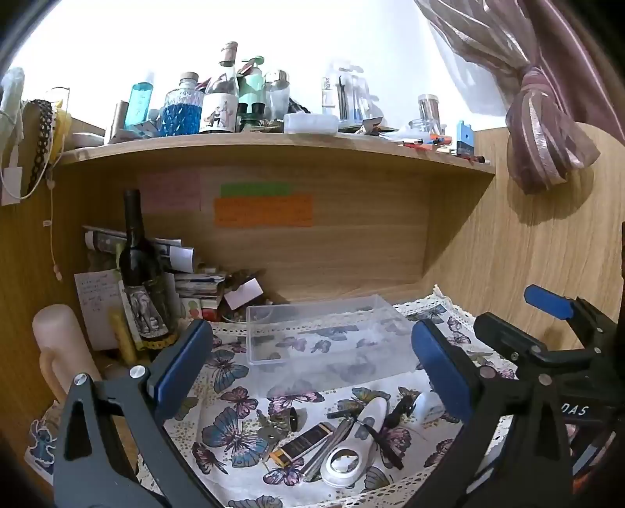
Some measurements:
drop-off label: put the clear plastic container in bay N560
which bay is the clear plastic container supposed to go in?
bay N560

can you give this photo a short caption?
robot gripper reaching toward a cluttered corner shelf

Which object has the greater depth, the surface at (x=269, y=335) or the butterfly cloth at (x=234, y=395)?
The surface at (x=269, y=335)

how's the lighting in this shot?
it's bright overall, with the wall above the shelf washed out to nearly white.

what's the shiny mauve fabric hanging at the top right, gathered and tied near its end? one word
curtain

